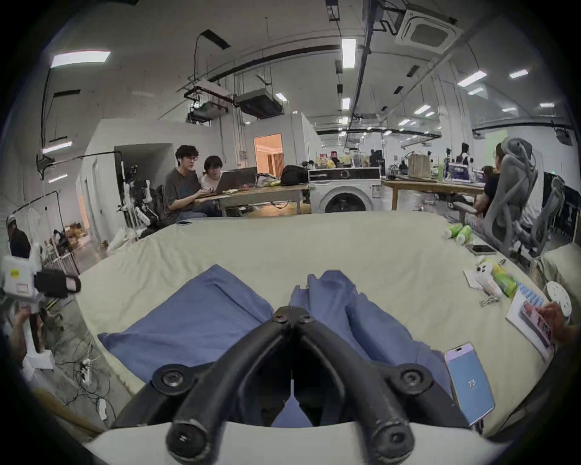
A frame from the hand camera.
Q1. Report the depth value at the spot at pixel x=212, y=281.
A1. Somewhere near 0.4 m.

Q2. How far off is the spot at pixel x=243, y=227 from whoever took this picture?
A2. Looks like 0.9 m.

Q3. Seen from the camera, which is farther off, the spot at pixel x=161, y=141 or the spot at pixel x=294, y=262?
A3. Farther: the spot at pixel x=161, y=141

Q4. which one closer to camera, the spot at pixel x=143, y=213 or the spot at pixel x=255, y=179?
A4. Closer: the spot at pixel x=255, y=179

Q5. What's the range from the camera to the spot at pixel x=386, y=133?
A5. Around 6.3 m.

